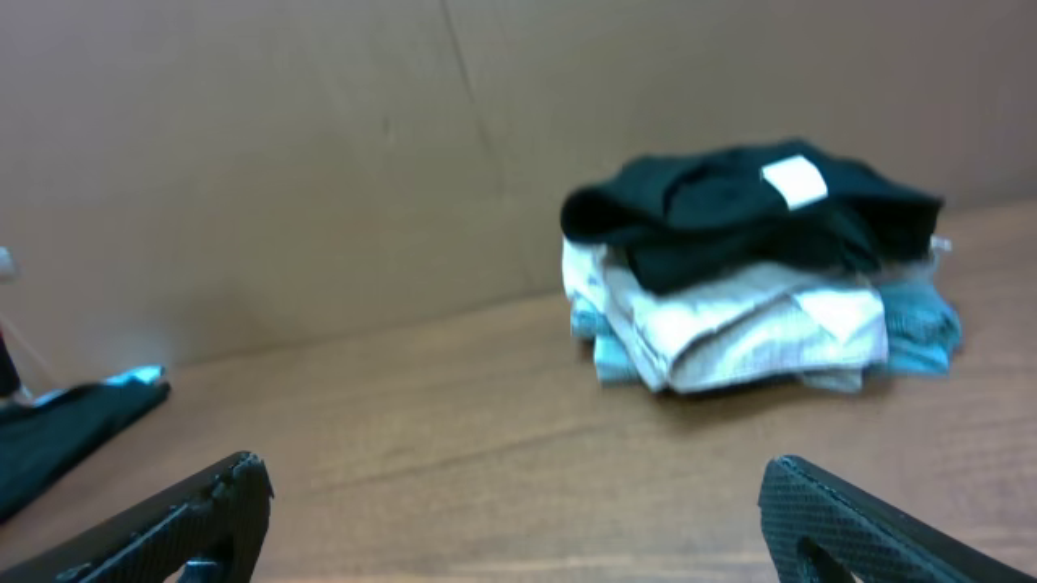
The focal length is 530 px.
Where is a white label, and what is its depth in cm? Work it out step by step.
Pixel: (794, 177)
Edges: (776, 189), (818, 172)
Size in the image = sqrt((818 - 776)^2 + (189 - 172)^2) = 45 px
Real size ≈ 3.0 cm
Depth = focal length * real size / size in the image = 530 * 3.0 / 45 = 35.3 cm
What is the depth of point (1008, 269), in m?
0.432
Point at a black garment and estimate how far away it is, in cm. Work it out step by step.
Pixel: (689, 211)
Edges: (564, 233), (928, 195)
Size in the image = sqrt((928 - 564)^2 + (233 - 195)^2) = 366 px
Real size ≈ 23.7 cm
Depth = focal length * real size / size in the image = 530 * 23.7 / 366 = 34.3 cm
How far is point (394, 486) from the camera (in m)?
0.405
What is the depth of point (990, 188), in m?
0.542
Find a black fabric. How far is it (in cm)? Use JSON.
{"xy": [52, 434], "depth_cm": 63.7}
